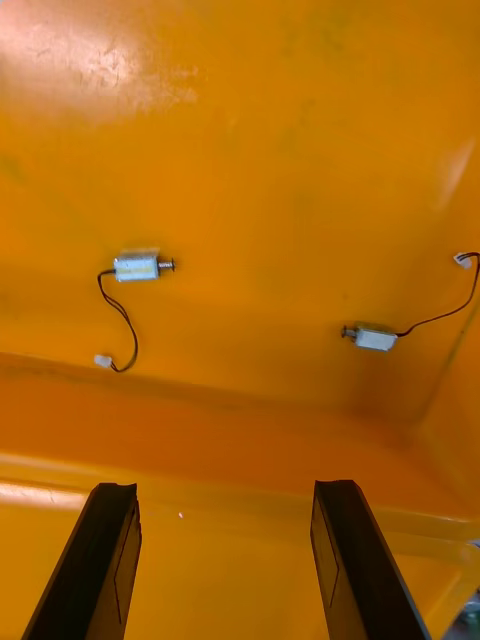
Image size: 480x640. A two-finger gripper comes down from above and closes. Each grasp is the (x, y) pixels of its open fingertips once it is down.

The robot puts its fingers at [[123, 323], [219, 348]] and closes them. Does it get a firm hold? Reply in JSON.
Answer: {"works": false, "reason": "misses"}

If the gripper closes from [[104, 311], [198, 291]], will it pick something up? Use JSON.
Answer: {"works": false, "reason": "misses"}

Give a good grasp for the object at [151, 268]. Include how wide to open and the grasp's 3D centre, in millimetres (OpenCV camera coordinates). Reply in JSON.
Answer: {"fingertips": [[134, 231], [144, 296]], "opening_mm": 34, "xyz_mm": [-46, -23, 197]}

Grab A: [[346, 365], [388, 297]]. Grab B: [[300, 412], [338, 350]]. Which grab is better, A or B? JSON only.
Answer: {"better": "A", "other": "misses"}

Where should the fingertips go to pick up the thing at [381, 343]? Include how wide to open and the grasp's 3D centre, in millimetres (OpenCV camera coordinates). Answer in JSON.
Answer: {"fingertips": [[354, 359], [379, 305]], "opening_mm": 34, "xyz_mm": [76, 13, 217]}

